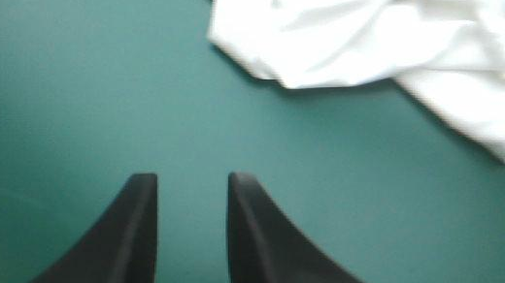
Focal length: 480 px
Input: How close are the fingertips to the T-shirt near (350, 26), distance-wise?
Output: About 12.6 in from the T-shirt near (350, 26).
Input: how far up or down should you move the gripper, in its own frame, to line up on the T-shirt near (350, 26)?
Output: Shift 1.1 in down.
